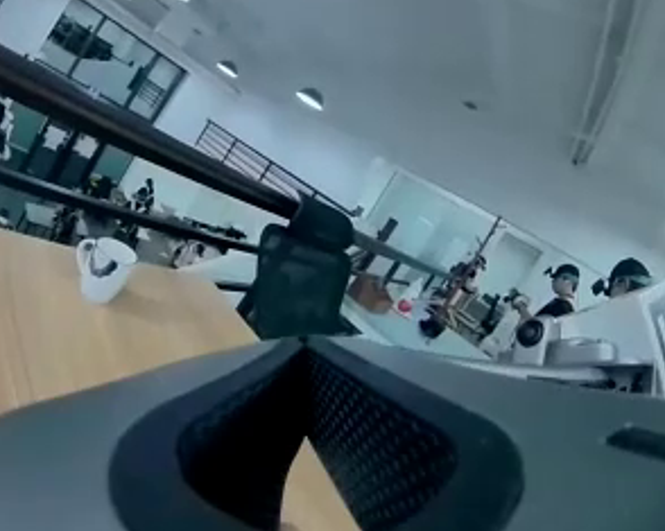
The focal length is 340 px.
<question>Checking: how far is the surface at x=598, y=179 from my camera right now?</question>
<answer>I'd say 4.14 meters.</answer>
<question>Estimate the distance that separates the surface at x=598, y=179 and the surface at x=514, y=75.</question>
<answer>Close to 2.06 meters.</answer>
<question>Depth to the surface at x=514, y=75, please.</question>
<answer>About 3.35 meters.</answer>
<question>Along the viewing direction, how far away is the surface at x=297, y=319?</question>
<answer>Looks like 1.22 meters.</answer>
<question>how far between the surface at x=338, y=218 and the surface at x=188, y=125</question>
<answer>approx 5.74 meters</answer>
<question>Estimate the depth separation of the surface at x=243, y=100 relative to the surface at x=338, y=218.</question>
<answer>Depth difference is 4.60 meters.</answer>
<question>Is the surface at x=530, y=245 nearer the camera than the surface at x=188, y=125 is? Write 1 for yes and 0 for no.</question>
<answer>1</answer>
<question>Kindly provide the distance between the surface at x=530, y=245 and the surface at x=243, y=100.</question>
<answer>I get 5.63 meters.</answer>
